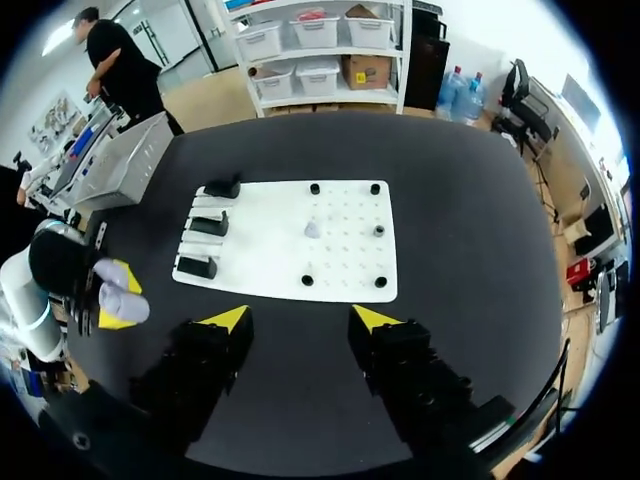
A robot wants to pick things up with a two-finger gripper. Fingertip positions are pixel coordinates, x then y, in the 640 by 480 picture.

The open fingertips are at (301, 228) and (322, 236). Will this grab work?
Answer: Yes

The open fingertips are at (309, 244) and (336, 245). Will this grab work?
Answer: No

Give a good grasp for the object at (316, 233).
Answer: [[311, 245], [312, 220]]

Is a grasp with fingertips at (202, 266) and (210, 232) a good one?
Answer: No

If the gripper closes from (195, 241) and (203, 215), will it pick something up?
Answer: Yes

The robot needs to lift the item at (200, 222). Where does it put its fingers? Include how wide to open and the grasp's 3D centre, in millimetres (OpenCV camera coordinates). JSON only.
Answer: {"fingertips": [[210, 243], [218, 215]], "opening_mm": 42, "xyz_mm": [-128, -5, 272]}

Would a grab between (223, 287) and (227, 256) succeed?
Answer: No

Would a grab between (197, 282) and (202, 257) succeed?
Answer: Yes

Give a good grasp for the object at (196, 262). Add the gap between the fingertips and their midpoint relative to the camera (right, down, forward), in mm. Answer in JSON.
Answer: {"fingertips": [[199, 285], [204, 254]], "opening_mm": 43, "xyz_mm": [-138, 48, 251]}

